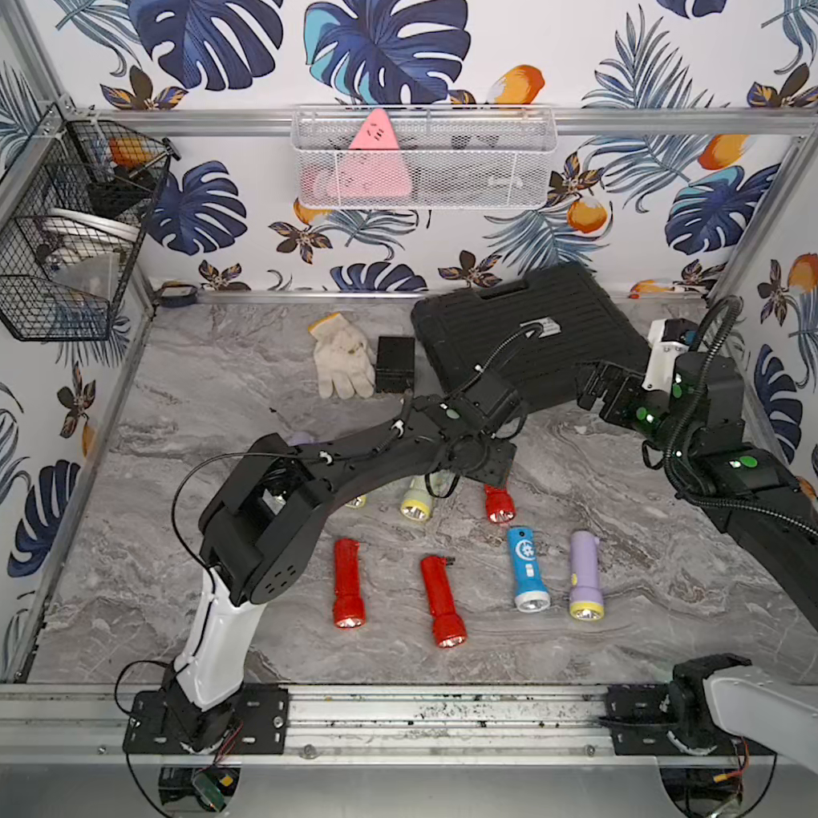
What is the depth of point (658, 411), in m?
0.683
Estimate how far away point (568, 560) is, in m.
0.891
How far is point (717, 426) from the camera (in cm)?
60.3
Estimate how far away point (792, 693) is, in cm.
57.5
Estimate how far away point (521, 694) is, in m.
0.792
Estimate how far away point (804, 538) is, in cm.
50.8
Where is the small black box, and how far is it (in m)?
(395, 370), 1.067 m
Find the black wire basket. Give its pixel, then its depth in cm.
(51, 256), 85.5 cm
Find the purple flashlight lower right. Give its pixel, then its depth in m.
(586, 604), 0.822 m
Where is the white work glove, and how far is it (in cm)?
(345, 363), 112.5 cm
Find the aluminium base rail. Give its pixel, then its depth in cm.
(374, 720), 77.3 cm
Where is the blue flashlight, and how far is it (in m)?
(532, 591), 0.835 m
